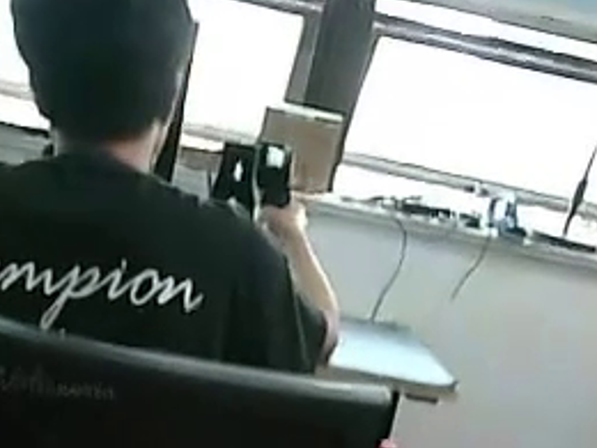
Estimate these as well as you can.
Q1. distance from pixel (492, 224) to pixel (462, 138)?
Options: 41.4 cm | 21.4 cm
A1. 21.4 cm

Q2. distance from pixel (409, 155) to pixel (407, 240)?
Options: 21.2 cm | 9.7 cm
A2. 21.2 cm

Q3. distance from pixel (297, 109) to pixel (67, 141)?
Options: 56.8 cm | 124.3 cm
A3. 124.3 cm

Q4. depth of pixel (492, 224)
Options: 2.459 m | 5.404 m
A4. 2.459 m

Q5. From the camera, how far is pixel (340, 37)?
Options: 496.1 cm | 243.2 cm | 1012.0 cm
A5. 243.2 cm

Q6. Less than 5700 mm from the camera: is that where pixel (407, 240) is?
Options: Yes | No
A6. Yes

